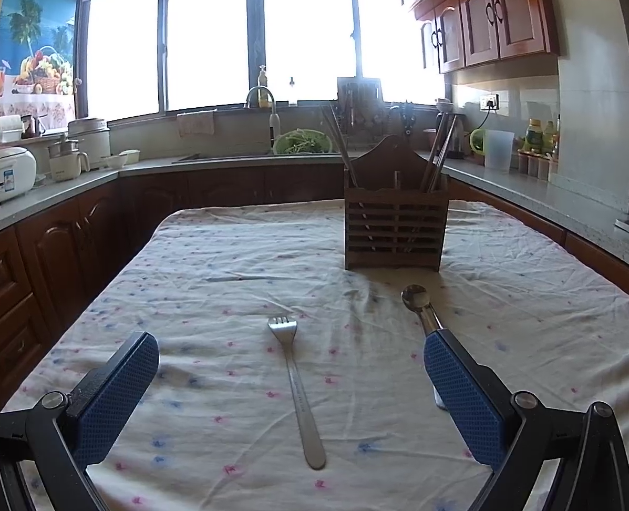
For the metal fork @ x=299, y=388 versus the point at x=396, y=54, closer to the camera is the metal fork @ x=299, y=388.
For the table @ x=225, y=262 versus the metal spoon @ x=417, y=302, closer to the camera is the metal spoon.
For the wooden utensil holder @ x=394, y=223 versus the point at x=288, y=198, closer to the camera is the wooden utensil holder @ x=394, y=223.
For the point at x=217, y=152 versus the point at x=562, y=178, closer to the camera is the point at x=562, y=178.
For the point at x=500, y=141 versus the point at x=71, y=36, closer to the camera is the point at x=500, y=141.
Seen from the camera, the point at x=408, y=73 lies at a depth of 73.6 in.
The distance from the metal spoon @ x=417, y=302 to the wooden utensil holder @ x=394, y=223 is 4.7 in.
